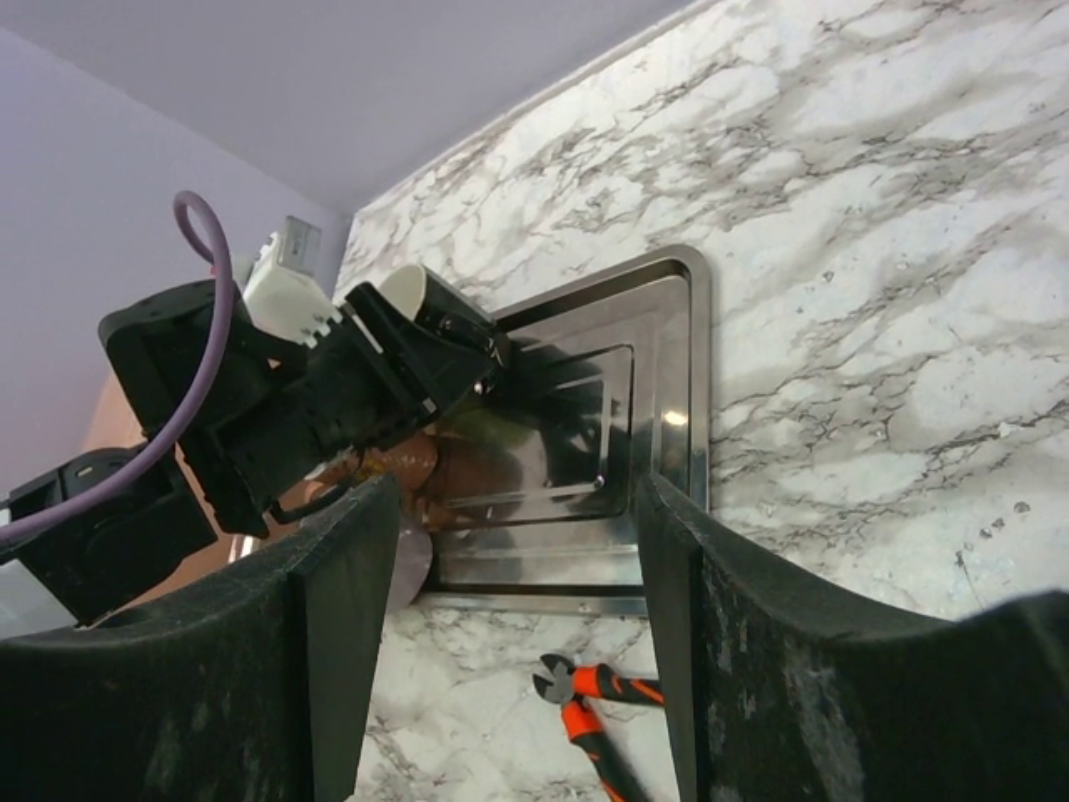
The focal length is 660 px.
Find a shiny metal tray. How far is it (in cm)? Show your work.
Location: (607, 408)
Edges: (562, 612), (577, 283)
Apparent size = √((577 − 562)² + (612 − 283)²) = 329 px
Actual size ≈ 25.3 cm
Distance from the camera = focal length × actual size ÷ apparent size = 660 × 25.3 ÷ 329 = 50.8 cm
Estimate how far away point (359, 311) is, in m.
0.405
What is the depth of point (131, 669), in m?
0.054
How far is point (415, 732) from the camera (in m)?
0.510
